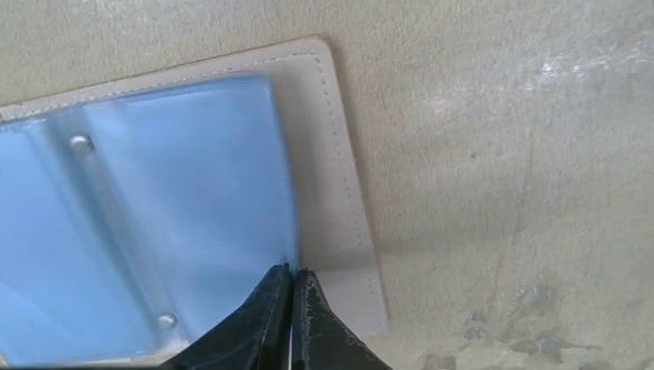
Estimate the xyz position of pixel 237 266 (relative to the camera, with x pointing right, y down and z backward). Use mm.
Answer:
(-30, 27, -158)

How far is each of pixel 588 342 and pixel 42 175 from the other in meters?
0.194

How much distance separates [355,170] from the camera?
0.469 ft

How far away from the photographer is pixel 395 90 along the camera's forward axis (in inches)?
5.19

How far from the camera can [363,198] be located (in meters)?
0.147

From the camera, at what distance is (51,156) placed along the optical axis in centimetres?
14.5

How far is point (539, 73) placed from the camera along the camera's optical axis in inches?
5.00

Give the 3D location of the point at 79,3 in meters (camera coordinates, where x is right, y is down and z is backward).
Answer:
(-0.067, -0.049, -0.128)

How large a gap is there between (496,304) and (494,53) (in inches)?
3.37

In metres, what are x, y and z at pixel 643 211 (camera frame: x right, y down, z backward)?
(0.095, 0.008, -0.143)

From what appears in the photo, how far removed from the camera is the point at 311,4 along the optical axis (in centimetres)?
12.4

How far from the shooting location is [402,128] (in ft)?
0.447

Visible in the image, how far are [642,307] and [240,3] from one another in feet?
0.525

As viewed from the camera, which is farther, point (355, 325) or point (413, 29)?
point (355, 325)

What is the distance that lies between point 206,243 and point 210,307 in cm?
2.7

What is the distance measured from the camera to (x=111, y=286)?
0.165 metres

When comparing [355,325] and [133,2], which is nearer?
[133,2]

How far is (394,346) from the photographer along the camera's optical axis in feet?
0.576

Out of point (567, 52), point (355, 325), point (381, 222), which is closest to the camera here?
point (567, 52)

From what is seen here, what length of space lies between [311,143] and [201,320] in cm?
8.0

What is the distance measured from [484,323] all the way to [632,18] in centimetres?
10.4

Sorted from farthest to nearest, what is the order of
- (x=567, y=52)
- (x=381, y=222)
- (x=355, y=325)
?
(x=355, y=325) > (x=381, y=222) > (x=567, y=52)
